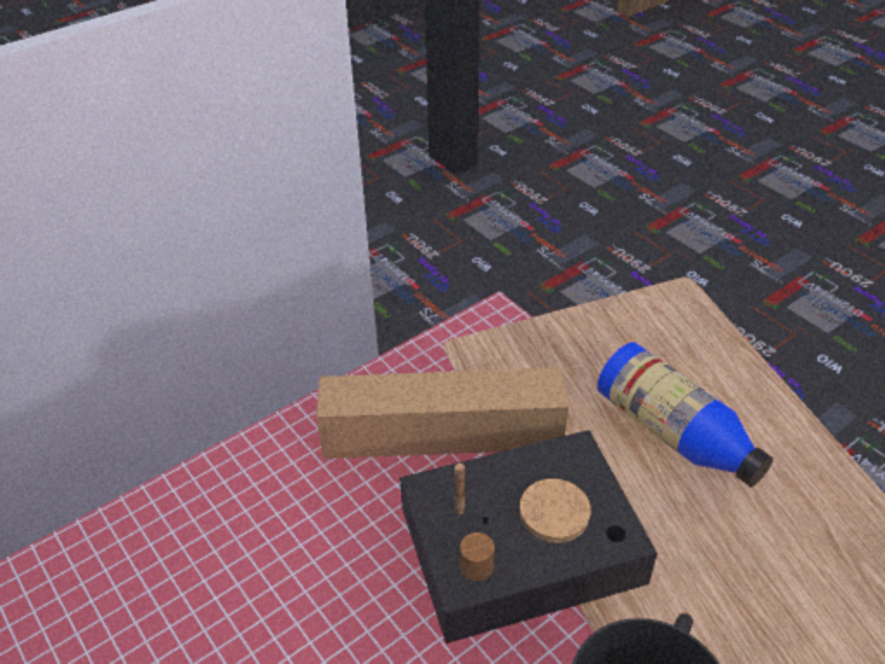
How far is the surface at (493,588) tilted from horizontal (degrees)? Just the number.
2
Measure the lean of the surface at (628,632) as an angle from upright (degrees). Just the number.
1
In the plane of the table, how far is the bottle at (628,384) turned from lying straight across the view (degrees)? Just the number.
50
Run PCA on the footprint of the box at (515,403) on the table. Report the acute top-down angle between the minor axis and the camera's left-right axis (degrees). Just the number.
89
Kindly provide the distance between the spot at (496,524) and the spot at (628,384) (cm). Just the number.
18
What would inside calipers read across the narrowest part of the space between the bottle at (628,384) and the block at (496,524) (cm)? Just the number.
5
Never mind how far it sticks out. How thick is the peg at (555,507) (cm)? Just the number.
5
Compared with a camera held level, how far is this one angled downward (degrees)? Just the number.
43
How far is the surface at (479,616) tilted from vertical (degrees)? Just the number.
0
